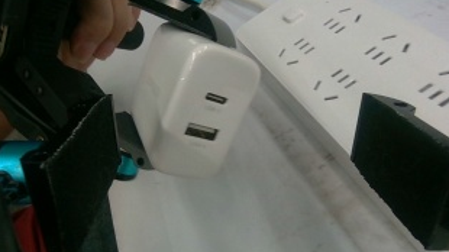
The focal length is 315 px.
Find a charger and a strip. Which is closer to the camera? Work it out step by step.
Charger: pixel (194, 109), depth ~ 11.4 cm
Strip: pixel (374, 66), depth ~ 18.7 cm
Comparison: 11.4 < 18.7
Closer to the camera: charger
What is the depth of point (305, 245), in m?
0.180
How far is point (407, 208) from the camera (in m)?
0.086
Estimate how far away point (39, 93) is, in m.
0.142
